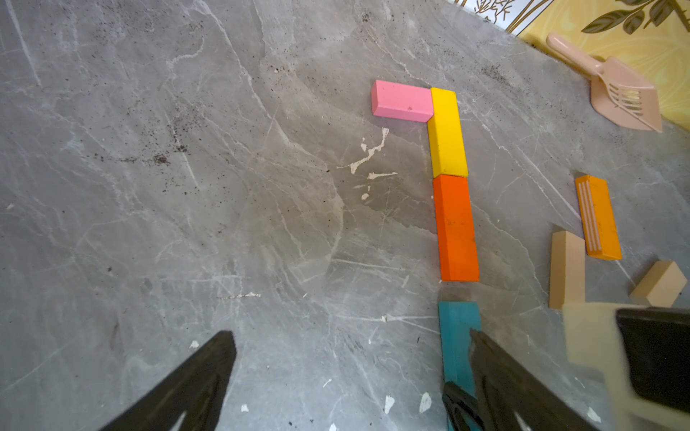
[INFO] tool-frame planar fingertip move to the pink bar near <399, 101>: Right 5.0 centimetres / up 7.0 centimetres
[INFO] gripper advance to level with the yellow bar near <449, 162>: 16.1 centimetres
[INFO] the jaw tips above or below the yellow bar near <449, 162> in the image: Below
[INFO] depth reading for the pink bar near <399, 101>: 23.3 centimetres
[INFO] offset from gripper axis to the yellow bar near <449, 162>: Right 9.7 centimetres / up 2.1 centimetres
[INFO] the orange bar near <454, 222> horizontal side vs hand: Right
